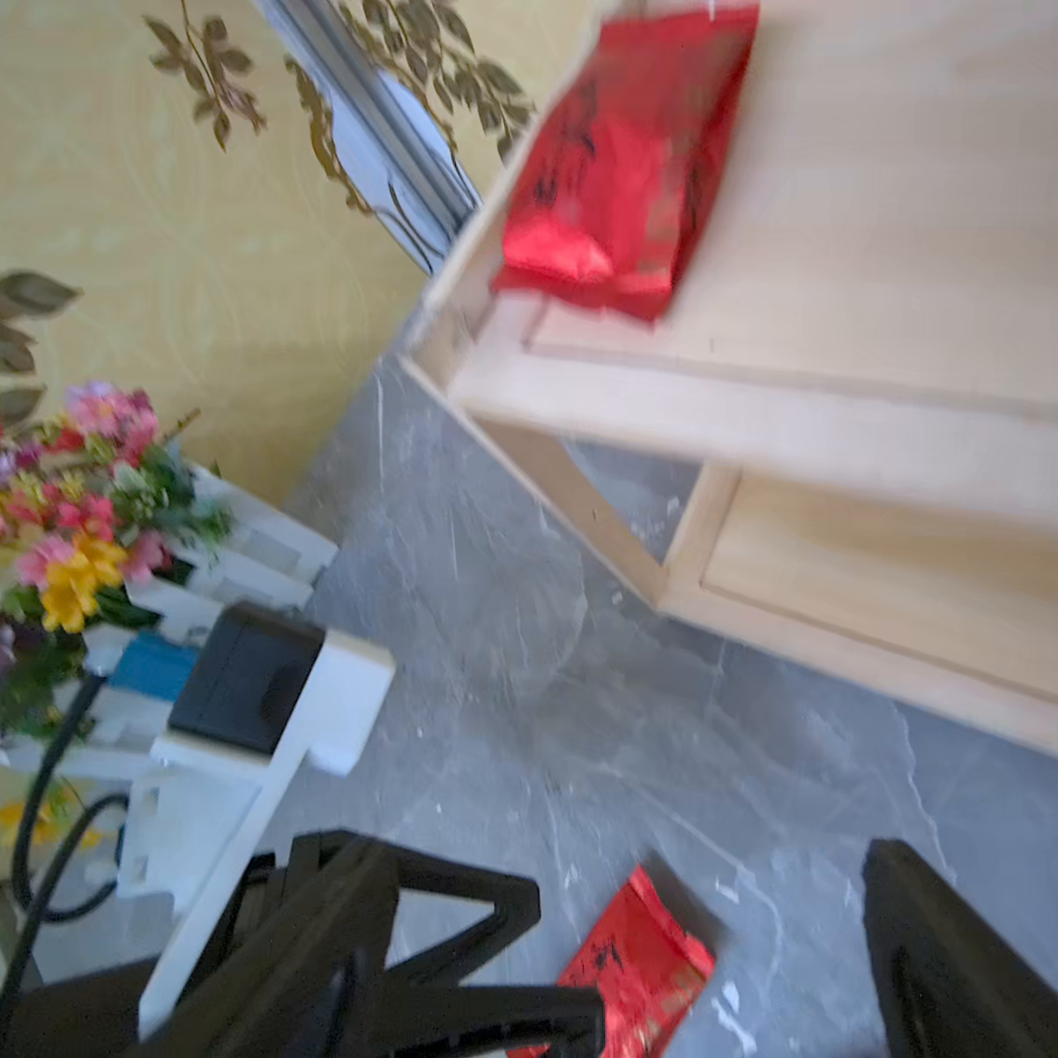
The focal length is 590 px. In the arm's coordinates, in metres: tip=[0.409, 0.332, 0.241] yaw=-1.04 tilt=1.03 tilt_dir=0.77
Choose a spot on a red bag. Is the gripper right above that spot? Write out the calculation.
Red bag: pixel (614, 192)
Spot straight below the gripper: (800, 888)
Gap right in the image: about 0.000 m
Gap up in the image: about 0.158 m
Image right, in the arm's axes = (cos(yaw), sin(yaw)) = (cos(-1.04), sin(-1.04)) = (0.506, -0.862)
Image up, in the arm's axes = (-sin(yaw), cos(yaw)) = (0.862, 0.506)
Move = gap right * image right + gap up * image up = 0.000 * (0.506, -0.862) + 0.158 * (0.862, 0.506) = (0.136, 0.080) m
Goal = tip + move = (0.409, 0.332) + (0.136, 0.080) = (0.545, 0.412) m
Distance to move = sqrt(0.136^2 + 0.080^2) = 0.158 m
Lined up (within 0.02 m)? 0.158 >= 0.02, so no
